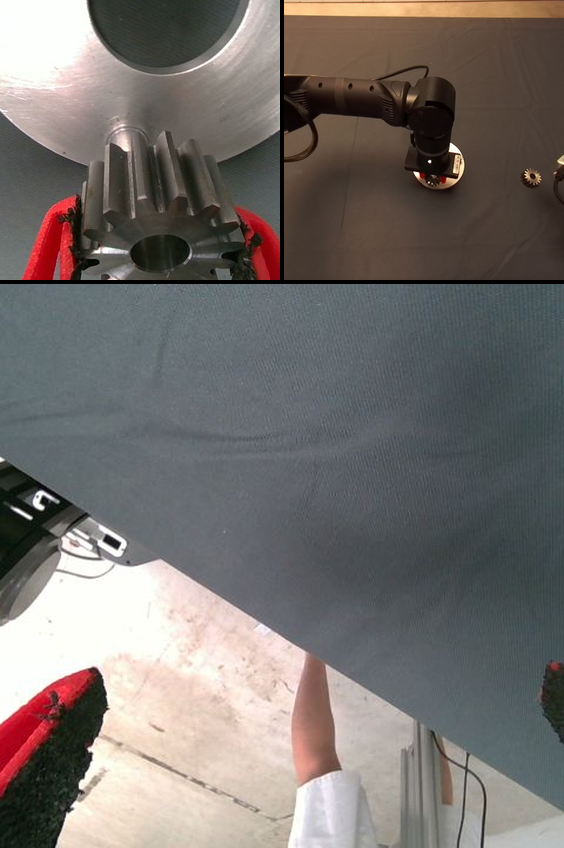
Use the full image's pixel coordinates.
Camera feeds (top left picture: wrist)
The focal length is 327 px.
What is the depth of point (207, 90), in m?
0.117
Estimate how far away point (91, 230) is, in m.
0.075
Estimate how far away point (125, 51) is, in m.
0.112
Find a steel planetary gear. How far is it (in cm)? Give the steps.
Pixel: (160, 217)
Opposite edges: (82, 204), (240, 222)
Size in the image = √((240 − 82)² + (222 − 204)²) = 159 px
Real size ≈ 3.8 cm
Depth = focal length × real size / size in the image = 327 × 3.8 / 159 = 7.8 cm
